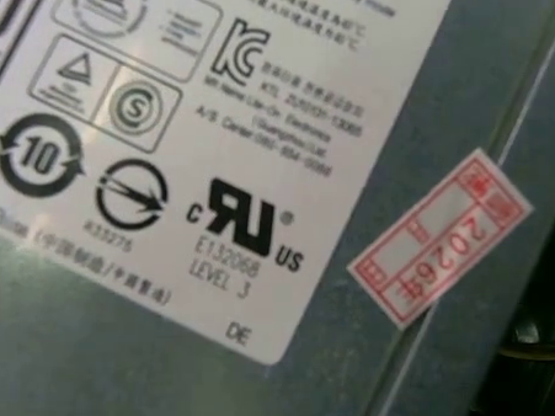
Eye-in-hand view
Prompt: After spinning the image half a turn, is the white label at x=160, y=67 on the left-hand side?
Response: No.

Prompt: If y coordinates were measured upward from the bottom edge of the photo, which of the white label at x=160, y=67 or the red-and-white sticker at x=444, y=235 would have the larger y?
Response: The white label.

Prompt: Dragging a cursor across the photo from the right edge to the left edge, which would it pass first, the white label at x=160, y=67 or the red-and-white sticker at x=444, y=235?
Response: The red-and-white sticker.

Prompt: With a dark bar growing down from the image's top, would the red-and-white sticker at x=444, y=235 stay uncovered longer than the white label at x=160, y=67?
Response: Yes.

